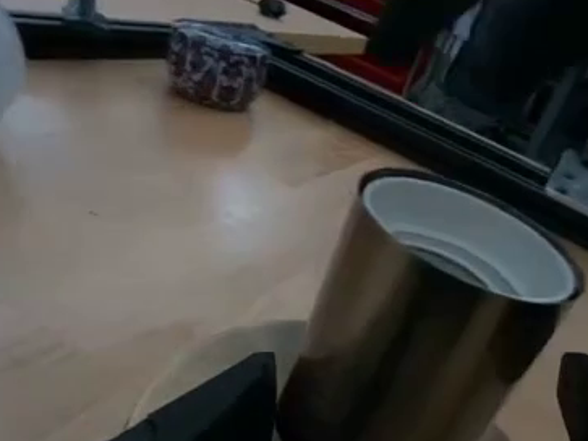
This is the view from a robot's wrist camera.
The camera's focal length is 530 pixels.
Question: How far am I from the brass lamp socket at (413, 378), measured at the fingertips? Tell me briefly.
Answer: Measured from the fingertips, the brass lamp socket at (413, 378) is 0.017m away.

